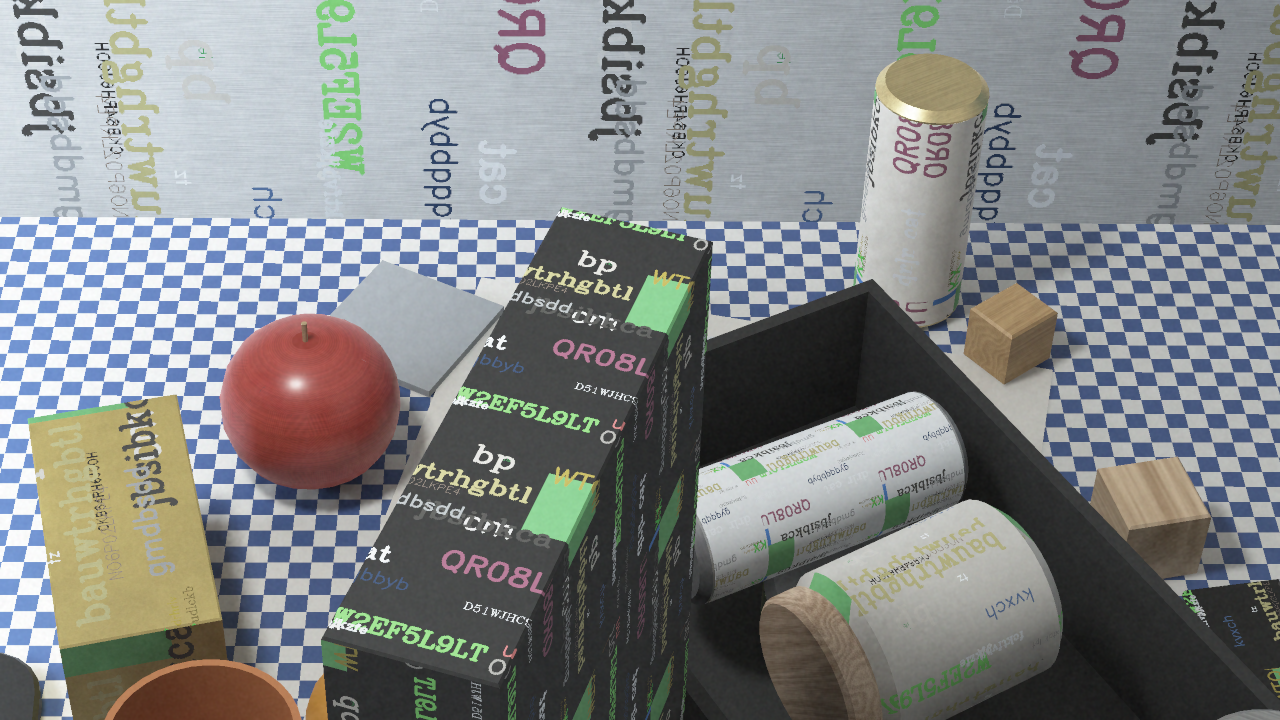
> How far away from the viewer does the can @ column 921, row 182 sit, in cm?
118.1
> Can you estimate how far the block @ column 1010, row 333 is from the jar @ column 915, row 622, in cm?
26.6
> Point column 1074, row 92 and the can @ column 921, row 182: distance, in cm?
37.9
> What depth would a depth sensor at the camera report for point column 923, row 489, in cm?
106.4
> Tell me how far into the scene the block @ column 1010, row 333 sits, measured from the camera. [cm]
119.9
